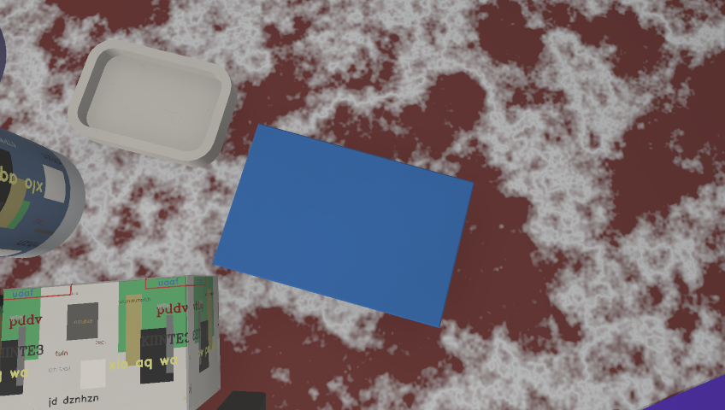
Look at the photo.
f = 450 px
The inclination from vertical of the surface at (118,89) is 90°.
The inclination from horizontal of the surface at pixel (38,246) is 89°.
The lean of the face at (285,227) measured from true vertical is 90°.
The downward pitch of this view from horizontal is 80°.
